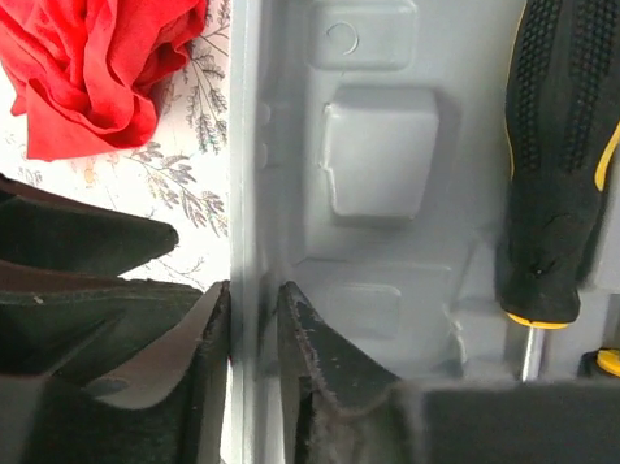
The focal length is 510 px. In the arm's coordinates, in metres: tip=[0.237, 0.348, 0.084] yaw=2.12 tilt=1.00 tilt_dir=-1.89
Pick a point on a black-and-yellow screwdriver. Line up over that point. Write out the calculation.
Black-and-yellow screwdriver: at (571, 82)
Going straight down, the gripper lands at: (330, 272)
Error right in the picture ~ 0.068 m
Error up in the picture ~ 0.057 m
Picture right, in the arm's axes = (cos(yaw), sin(yaw)) = (cos(2.12), sin(2.12)) = (-0.522, 0.853)
Picture up, in the arm's axes = (-sin(yaw), cos(yaw)) = (-0.853, -0.522)
Move = error right * picture right + error up * picture up = 0.068 * (-0.522, 0.853) + 0.057 * (-0.853, -0.522) = (-0.084, 0.028) m
Target = tip + move = (0.237, 0.348) + (-0.084, 0.028) = (0.153, 0.376) m
Distance to move = sqrt((-0.084)**2 + 0.028**2) = 0.089 m
Lined up already (within 0.02 m)? 0.089 >= 0.02, so no
